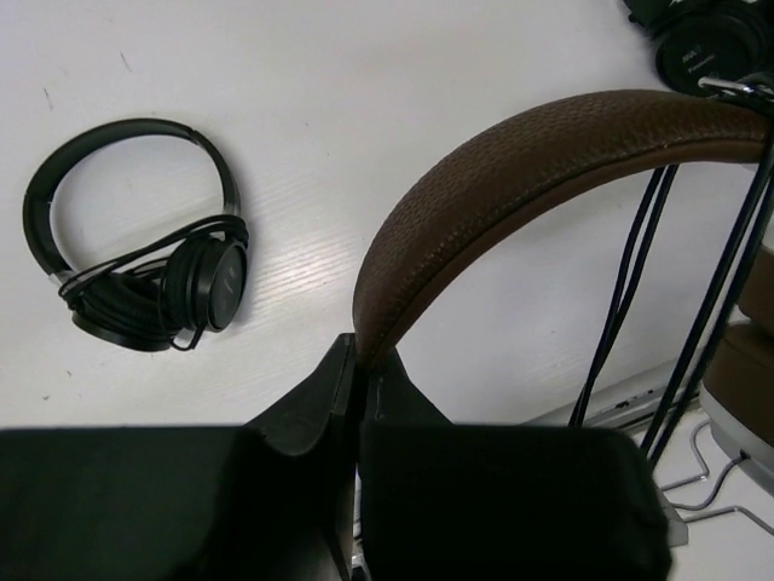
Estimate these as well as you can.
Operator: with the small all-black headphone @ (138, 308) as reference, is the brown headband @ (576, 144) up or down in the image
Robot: Up.
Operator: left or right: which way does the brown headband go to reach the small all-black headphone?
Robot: Left.
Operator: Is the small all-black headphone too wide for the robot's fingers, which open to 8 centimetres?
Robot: Yes.
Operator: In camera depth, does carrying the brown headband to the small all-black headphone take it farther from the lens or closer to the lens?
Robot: Farther.
